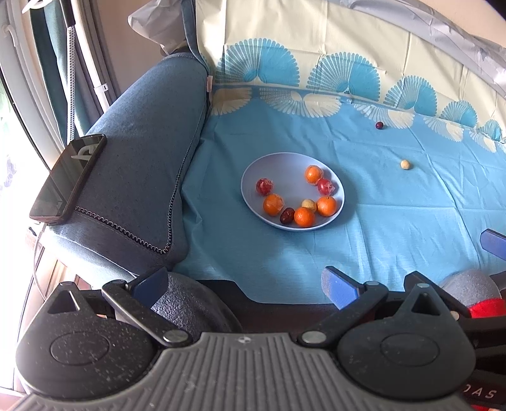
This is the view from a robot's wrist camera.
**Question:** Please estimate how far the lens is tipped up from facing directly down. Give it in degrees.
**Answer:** 39°

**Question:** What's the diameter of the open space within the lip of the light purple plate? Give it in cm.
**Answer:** 18.1 centimeters

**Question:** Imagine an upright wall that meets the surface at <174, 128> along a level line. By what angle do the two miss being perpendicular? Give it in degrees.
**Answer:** 67°

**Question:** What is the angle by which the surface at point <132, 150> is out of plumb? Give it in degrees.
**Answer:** 53°

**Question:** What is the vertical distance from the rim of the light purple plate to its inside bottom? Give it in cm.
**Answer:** 2.1 centimeters

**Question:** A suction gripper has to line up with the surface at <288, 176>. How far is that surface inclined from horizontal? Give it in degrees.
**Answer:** 7°

